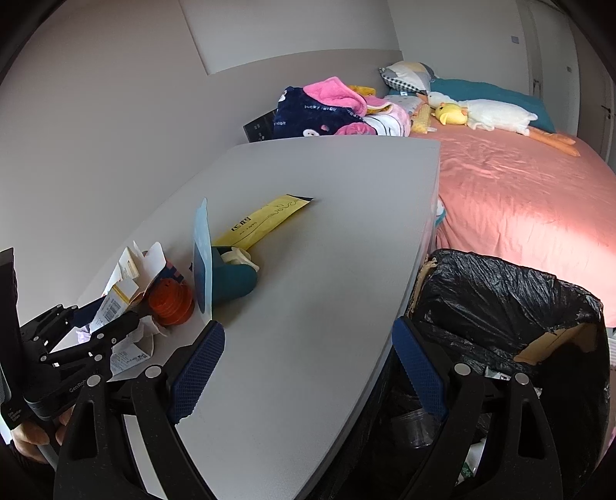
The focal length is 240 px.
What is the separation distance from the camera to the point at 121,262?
0.182 metres

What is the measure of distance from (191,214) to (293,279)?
0.249 m

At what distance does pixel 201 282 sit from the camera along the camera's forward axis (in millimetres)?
172

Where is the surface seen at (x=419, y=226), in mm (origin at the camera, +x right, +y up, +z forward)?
(105, 30, 204)

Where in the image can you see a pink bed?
[519,200]

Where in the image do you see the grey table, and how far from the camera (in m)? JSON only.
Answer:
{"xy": [327, 269], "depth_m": 0.198}

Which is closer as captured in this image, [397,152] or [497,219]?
[397,152]

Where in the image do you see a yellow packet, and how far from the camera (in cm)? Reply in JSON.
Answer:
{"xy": [265, 221], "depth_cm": 23.9}

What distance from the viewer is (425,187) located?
0.790ft

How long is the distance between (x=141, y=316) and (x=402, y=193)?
0.297 metres

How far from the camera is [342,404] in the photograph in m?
0.124

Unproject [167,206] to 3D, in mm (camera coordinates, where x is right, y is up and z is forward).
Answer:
(-286, 107, 413)

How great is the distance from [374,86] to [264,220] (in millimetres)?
1579

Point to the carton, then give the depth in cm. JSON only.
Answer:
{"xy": [115, 300], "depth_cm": 14.3}

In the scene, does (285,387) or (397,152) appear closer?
(285,387)

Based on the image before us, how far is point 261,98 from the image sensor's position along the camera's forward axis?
58.1 centimetres

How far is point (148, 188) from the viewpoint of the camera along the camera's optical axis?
40.5 centimetres

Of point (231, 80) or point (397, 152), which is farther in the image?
point (231, 80)

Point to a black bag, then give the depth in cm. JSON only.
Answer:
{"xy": [500, 300], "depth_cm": 24.5}

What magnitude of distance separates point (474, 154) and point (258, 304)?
1.085m

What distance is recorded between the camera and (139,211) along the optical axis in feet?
1.311

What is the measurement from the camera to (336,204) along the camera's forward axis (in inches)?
10.12
